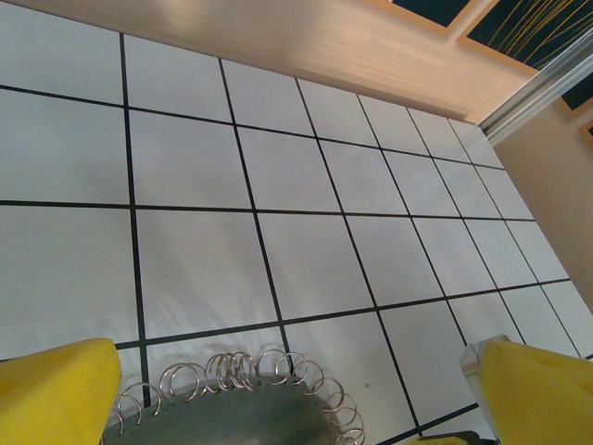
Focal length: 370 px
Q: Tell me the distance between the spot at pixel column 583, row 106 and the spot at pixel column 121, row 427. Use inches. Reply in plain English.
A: Taking depth into account, the spot at pixel column 583, row 106 and the spot at pixel column 121, row 427 are 30.1in apart.
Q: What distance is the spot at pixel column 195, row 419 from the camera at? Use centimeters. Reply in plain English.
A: The depth of the spot at pixel column 195, row 419 is 22.1cm.
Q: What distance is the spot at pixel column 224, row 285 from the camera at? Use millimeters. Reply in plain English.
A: The spot at pixel column 224, row 285 sits 275mm from the camera.
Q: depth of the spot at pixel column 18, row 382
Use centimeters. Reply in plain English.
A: In camera coordinates, the spot at pixel column 18, row 382 has a depth of 7.0cm.
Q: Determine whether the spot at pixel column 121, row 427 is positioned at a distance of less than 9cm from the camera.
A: no
